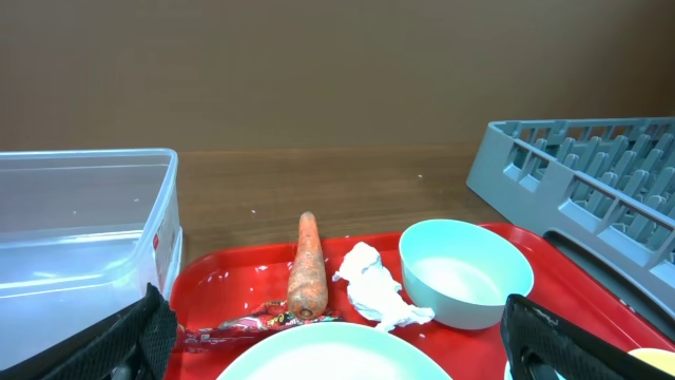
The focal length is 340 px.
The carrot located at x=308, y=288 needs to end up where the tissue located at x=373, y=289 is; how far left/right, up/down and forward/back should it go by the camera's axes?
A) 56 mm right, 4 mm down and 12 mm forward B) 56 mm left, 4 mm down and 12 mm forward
A
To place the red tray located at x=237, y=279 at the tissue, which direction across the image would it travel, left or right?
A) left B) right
B
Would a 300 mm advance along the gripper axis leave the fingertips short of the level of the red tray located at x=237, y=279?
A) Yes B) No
B
